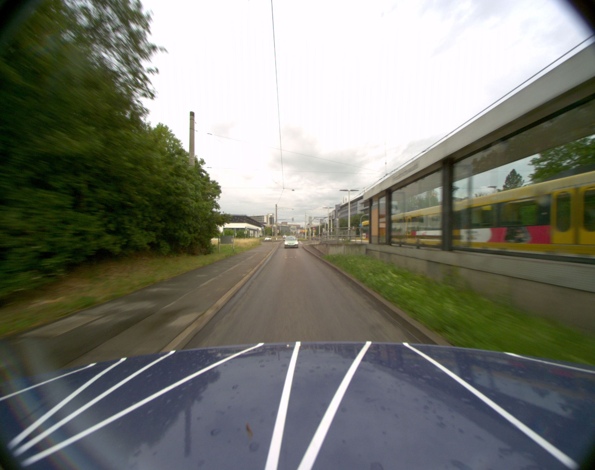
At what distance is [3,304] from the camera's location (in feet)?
11.7

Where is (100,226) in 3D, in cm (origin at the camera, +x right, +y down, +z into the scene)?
(-535, -30, 566)

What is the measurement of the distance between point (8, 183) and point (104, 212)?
103 inches

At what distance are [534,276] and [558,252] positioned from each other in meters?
7.38

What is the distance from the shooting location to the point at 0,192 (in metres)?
3.33

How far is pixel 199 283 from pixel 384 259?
717 centimetres

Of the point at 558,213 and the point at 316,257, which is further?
the point at 316,257

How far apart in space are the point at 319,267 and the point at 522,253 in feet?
28.3

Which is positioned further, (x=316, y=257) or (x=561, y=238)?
(x=316, y=257)

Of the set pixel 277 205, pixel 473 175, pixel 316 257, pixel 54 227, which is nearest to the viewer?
pixel 54 227

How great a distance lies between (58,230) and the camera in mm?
4453

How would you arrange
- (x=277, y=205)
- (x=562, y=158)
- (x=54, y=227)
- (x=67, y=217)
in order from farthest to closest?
1. (x=277, y=205)
2. (x=562, y=158)
3. (x=67, y=217)
4. (x=54, y=227)

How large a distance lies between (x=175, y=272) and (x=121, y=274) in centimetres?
168

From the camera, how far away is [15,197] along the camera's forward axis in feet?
11.7

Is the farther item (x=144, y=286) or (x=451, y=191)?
(x=144, y=286)

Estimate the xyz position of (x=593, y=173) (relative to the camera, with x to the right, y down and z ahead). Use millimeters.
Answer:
(9791, -2106, 6931)

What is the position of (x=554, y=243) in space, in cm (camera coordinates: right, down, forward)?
(937, 24, 764)

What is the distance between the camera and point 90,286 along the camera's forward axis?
5.61 meters

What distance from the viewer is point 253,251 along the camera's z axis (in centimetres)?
1996

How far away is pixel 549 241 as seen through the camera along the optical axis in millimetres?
7824

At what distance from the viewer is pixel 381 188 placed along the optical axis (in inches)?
356

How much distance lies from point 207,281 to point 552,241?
12506 mm

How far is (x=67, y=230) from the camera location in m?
4.52
